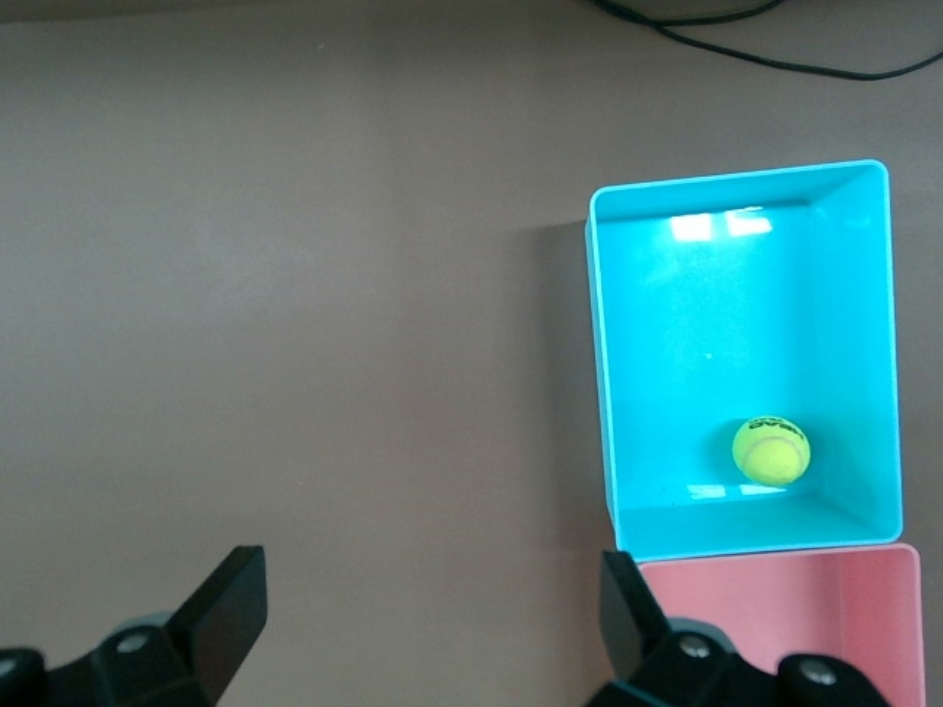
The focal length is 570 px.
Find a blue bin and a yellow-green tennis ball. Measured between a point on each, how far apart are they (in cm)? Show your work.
Blue bin: pixel (741, 286), depth: about 56.6 cm
Yellow-green tennis ball: pixel (771, 448), depth: about 51.6 cm
Gap across the image: about 15.4 cm
Depth gap = 56.6 - 51.6 = 5.0 cm
Total distance = sqrt(gap across the image^2 + depth gap^2) = sqrt(15.4^2 + 5.0^2) = 16.2 cm
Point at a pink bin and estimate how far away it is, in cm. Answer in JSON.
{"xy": [846, 604], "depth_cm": 56.9}
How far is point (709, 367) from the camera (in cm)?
57.3
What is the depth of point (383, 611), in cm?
60.6
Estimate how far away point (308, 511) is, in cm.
60.3
